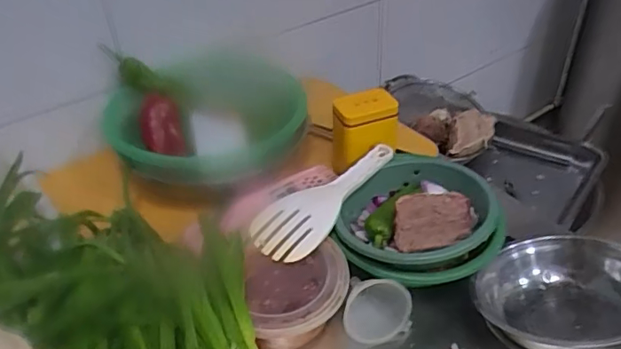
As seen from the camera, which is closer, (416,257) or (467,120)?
(416,257)

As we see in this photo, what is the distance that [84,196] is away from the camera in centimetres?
84.9

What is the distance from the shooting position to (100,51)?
0.769 m

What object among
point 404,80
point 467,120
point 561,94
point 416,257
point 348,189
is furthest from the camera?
point 561,94

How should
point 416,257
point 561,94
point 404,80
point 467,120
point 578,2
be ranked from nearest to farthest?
point 416,257 < point 467,120 < point 404,80 < point 578,2 < point 561,94

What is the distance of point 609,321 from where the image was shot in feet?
1.953

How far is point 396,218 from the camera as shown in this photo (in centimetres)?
65.1

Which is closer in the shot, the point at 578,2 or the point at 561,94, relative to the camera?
the point at 578,2

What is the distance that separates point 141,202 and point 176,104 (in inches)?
6.08

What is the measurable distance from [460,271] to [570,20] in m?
1.280

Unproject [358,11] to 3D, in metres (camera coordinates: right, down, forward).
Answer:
(0.105, -0.353, 1.178)

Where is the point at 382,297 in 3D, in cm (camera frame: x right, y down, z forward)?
(9.1, 15.5, 65.8)

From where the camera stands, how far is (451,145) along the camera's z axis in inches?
42.27

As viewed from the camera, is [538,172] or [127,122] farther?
[538,172]

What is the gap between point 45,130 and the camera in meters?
0.823

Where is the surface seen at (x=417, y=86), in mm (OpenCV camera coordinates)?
(247, -202, 1239)

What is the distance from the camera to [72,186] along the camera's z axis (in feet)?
2.770

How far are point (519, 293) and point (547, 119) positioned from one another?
1411 mm

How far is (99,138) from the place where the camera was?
32.39 inches

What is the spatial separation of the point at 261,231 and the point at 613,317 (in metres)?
0.426

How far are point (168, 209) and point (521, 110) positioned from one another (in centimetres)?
143.3

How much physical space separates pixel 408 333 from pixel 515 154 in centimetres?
66.5

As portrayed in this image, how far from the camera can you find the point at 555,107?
1.865 meters
